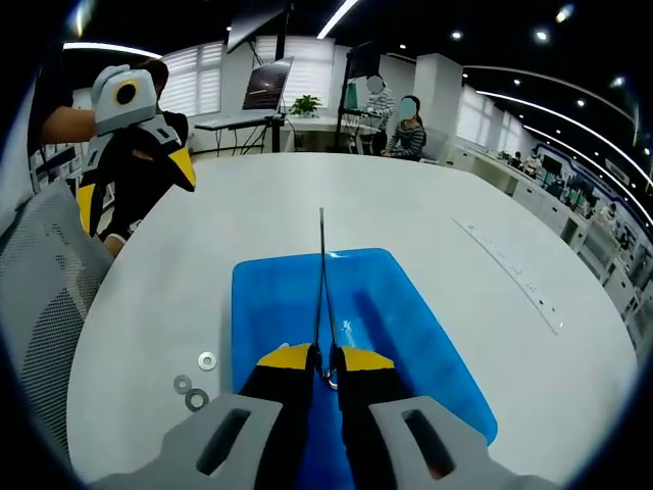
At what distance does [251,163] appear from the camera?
1.707ft

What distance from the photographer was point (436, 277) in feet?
0.752

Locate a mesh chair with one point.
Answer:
(42,295)

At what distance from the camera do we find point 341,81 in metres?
3.257

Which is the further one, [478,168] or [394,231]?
[478,168]

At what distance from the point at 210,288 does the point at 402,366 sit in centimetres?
18.4

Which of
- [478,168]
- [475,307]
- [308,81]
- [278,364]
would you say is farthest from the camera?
[308,81]

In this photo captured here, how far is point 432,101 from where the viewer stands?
2.859 m

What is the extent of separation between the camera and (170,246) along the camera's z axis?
0.226m

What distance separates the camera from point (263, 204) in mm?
331

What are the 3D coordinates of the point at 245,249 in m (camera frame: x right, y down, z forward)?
(-0.096, 0.001, 0.238)

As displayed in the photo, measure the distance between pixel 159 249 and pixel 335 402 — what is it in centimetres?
26.5

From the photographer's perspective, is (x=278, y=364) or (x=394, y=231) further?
(x=394, y=231)

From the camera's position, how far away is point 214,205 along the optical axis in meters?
0.317

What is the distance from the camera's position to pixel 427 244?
0.932ft

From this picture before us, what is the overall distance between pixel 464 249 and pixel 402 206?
0.142m

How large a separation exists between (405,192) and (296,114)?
2886 mm

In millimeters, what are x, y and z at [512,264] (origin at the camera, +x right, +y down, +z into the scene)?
(311, 27, 264)
